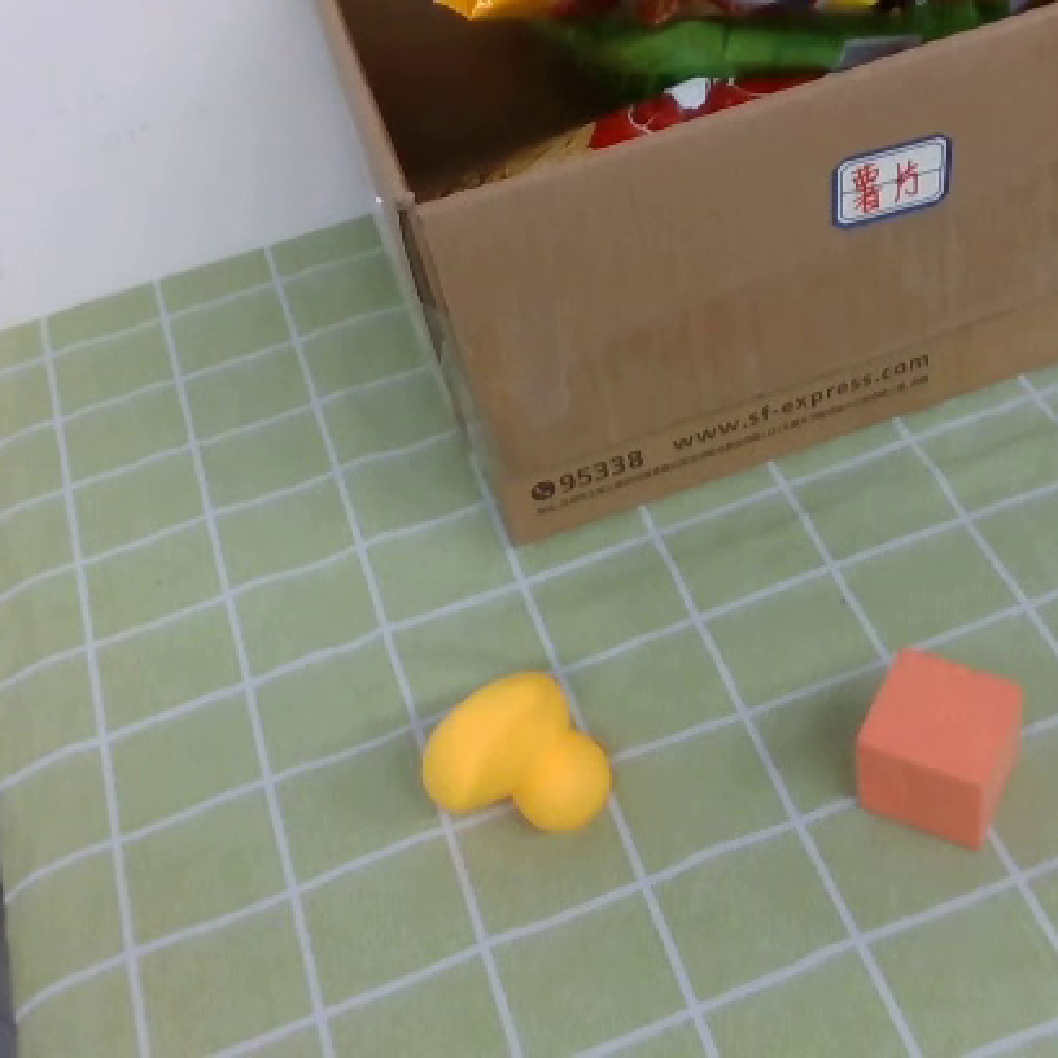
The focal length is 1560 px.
Q: If the photo were mistakenly rotated 180 degrees and then flipped left-to-right, which side of centre would the orange block at pixel [940, 732] be on, right or left?
[A] left
[B] right
A: B
Q: If only the right half of the picture were blacked out, would the orange block at pixel [940, 732] be mostly blacked out too?
[A] no
[B] yes
A: B
